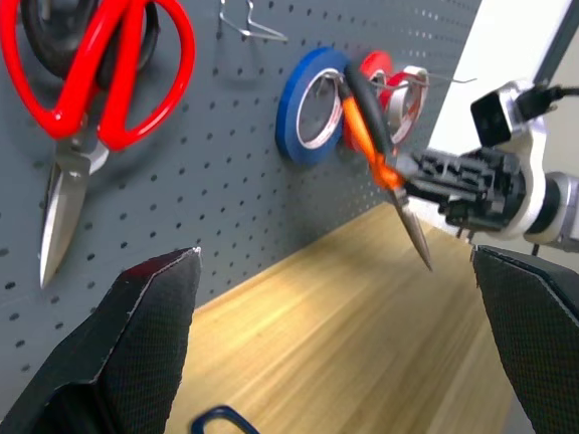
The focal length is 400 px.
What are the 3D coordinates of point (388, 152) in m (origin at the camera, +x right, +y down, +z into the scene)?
(0.074, -0.049, 0.299)

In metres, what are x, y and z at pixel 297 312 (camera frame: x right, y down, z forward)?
(0.007, 0.105, 0.428)

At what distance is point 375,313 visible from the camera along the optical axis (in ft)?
1.490

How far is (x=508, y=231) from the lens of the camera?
1.001 ft

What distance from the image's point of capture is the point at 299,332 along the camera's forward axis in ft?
1.326

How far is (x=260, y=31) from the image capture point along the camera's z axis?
29.5 centimetres

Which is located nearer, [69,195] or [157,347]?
[157,347]

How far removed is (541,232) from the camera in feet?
1.037

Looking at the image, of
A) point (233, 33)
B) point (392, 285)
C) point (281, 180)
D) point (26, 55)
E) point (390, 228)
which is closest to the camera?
point (26, 55)

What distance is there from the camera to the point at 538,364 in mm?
73

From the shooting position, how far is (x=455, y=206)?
0.308 m

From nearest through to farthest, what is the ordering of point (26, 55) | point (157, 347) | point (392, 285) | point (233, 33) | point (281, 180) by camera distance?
1. point (157, 347)
2. point (26, 55)
3. point (233, 33)
4. point (281, 180)
5. point (392, 285)

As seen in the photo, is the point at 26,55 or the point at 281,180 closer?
the point at 26,55

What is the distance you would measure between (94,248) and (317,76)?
23.1 centimetres

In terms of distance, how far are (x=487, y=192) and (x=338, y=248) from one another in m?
0.279

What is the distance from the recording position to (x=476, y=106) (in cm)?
29.4

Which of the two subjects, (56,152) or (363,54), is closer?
(56,152)

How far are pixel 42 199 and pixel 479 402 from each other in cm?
41.1

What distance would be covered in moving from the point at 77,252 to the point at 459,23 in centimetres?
58.4

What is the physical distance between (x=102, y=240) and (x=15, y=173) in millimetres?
74

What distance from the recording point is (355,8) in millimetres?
371

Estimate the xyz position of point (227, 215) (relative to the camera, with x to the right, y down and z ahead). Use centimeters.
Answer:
(-5.7, -0.1, 36.6)

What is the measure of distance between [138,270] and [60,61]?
0.471 ft
